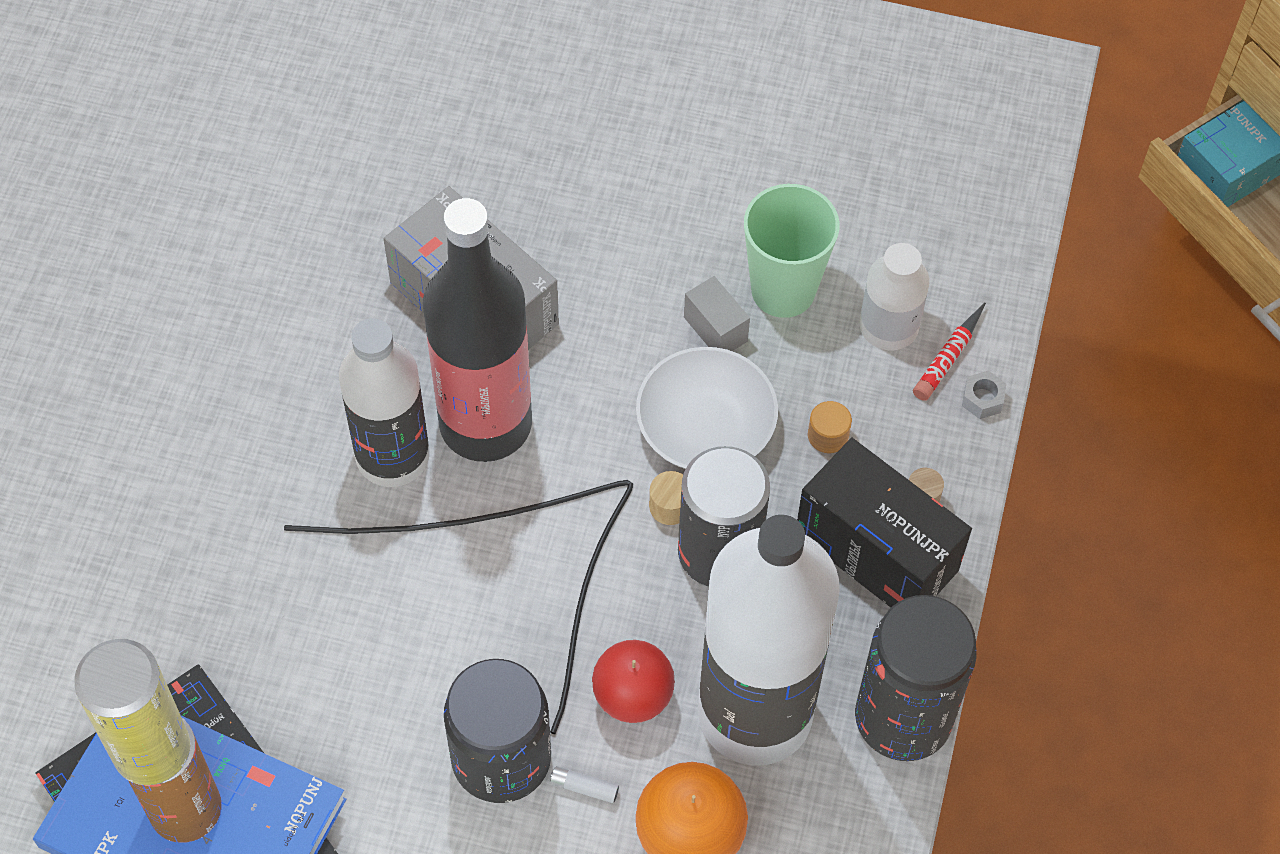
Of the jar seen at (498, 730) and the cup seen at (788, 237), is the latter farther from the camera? Yes.
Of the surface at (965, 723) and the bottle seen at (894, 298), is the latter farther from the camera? No.
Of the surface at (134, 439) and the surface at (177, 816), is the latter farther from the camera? No.
